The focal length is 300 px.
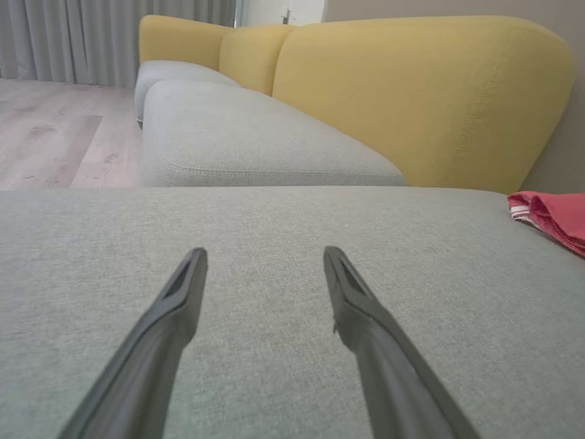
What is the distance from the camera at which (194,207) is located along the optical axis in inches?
10.50

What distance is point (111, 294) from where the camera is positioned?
15.3 cm

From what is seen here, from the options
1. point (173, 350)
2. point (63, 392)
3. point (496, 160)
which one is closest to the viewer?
point (173, 350)

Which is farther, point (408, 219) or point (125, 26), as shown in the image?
point (125, 26)

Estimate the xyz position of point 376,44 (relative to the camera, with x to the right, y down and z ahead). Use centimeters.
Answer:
(23.2, -49.0, 86.5)

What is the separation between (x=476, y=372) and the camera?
0.162 m

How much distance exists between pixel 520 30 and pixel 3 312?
83.6 cm

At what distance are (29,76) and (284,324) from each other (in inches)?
145.85

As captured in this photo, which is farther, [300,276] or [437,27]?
[437,27]

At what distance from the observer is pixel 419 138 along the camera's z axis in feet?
2.366

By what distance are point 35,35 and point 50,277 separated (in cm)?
357.2

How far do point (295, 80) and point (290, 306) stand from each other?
1279mm

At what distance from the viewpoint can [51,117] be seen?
1.639 metres

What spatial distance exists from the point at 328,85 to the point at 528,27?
0.577 m

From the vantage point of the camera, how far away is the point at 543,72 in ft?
2.052

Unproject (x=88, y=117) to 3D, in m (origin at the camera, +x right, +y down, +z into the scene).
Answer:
(-1.284, -0.644, 1.757)

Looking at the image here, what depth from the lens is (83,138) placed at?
1436mm

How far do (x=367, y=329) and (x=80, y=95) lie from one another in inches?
117.23

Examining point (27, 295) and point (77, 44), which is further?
point (77, 44)

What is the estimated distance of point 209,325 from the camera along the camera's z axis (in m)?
0.150

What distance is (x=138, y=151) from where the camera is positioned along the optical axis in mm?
1400

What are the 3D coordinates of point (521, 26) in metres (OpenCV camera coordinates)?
(0.432, -0.365, 0.591)

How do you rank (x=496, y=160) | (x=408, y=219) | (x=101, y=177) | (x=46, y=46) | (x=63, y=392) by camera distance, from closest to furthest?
(x=63, y=392) → (x=408, y=219) → (x=496, y=160) → (x=101, y=177) → (x=46, y=46)
